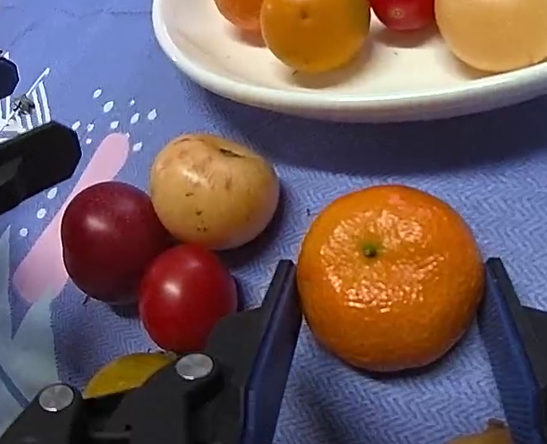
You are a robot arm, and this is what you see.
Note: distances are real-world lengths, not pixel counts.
> how far between the spot at pixel x=417, y=184 and the spot at pixel x=508, y=33
54 millimeters.
> Now find how far the spot at pixel x=56, y=192 is from the spot at pixel x=1, y=36.
261 millimeters.
> What is the range offset of the spot at pixel x=1, y=36 behind the spot at pixel x=207, y=212?
242 millimeters.
> Which one is deeper in the image, the spot at pixel x=535, y=236 or the spot at pixel x=417, y=184?
The spot at pixel x=417, y=184.
> The spot at pixel x=56, y=192 or the spot at pixel x=508, y=33, farther from camera?
The spot at pixel x=56, y=192.
> Along the viewing direction, how far away is the spot at pixel x=178, y=21?
200 millimeters.
